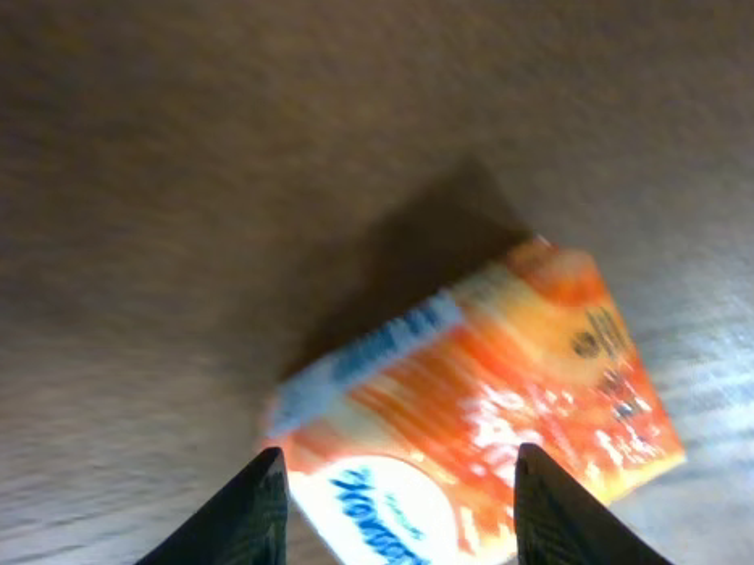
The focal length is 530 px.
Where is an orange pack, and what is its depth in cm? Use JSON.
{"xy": [502, 368], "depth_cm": 10.2}
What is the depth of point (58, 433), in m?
0.12
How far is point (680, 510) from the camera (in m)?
0.15
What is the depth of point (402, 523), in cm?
10.6
